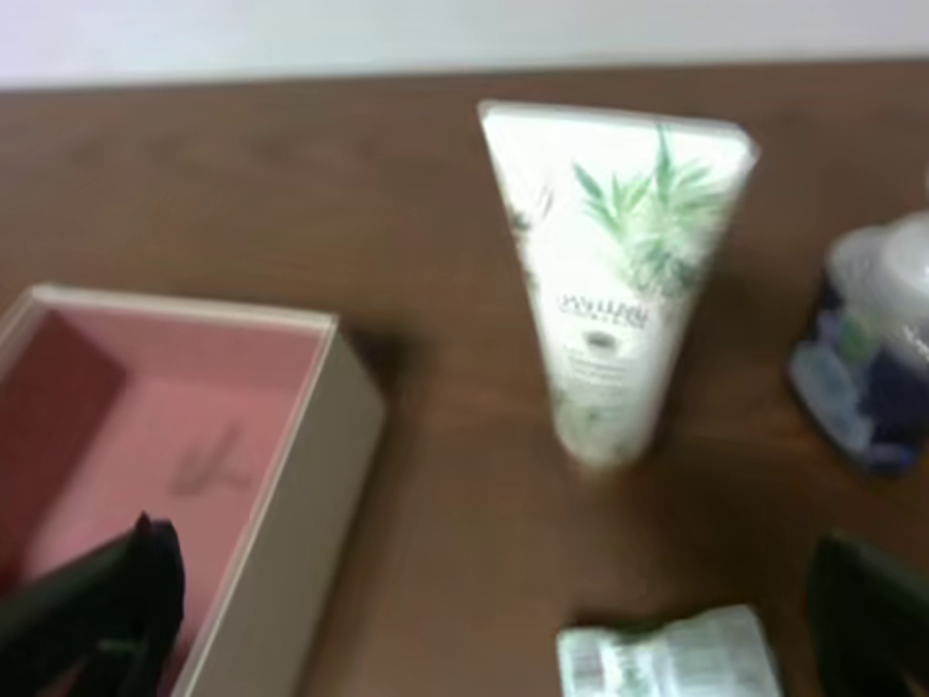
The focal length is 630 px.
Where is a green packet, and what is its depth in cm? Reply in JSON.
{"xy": [701, 657], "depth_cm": 25.3}
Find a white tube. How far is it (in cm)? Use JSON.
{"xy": [620, 182], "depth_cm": 18.2}
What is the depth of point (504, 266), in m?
0.427
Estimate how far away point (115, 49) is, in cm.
60.9
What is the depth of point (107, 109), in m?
0.612
